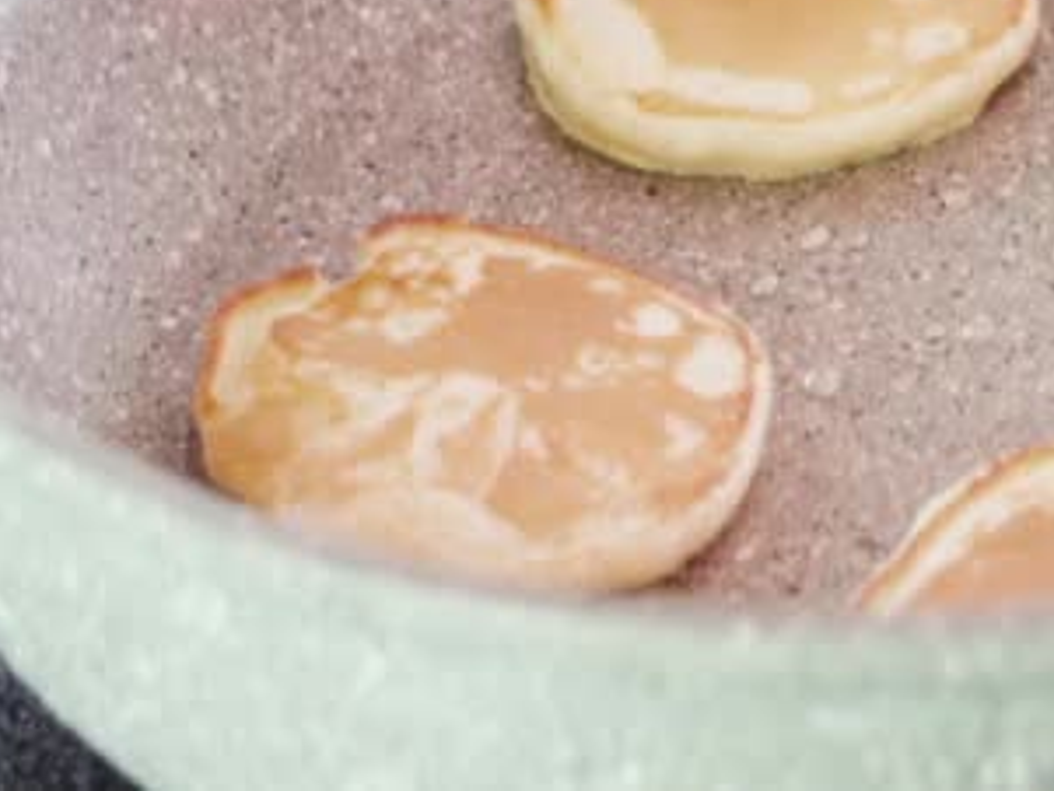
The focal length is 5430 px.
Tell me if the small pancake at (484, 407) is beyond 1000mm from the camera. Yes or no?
No
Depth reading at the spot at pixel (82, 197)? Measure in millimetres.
About 731mm
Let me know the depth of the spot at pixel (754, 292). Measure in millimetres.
About 730mm
